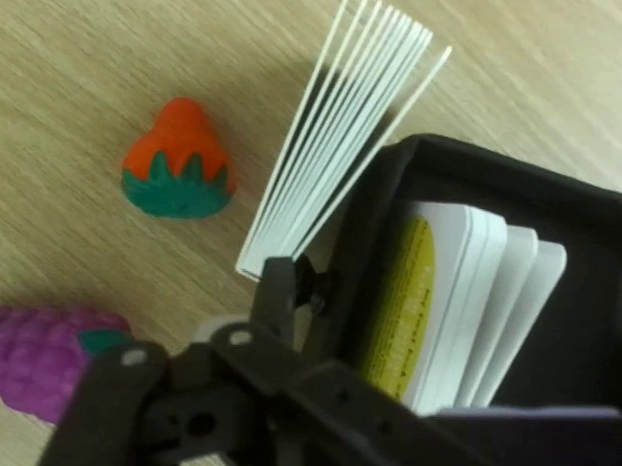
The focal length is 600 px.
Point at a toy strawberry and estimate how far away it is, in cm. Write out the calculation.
Position in the image: (179, 163)
Opposite edges: (124, 192), (221, 142)
Size in the image = √((221 - 124)² + (192 - 142)²) = 109 px
Physical size ≈ 4.1 cm
Depth = focal length · physical size / size in the image = 600 · 4.1 / 109 = 22.6 cm
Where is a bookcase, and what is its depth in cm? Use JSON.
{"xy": [602, 209], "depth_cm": 24.0}
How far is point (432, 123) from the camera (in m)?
0.278
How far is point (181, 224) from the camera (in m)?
0.265
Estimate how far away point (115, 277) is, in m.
0.263
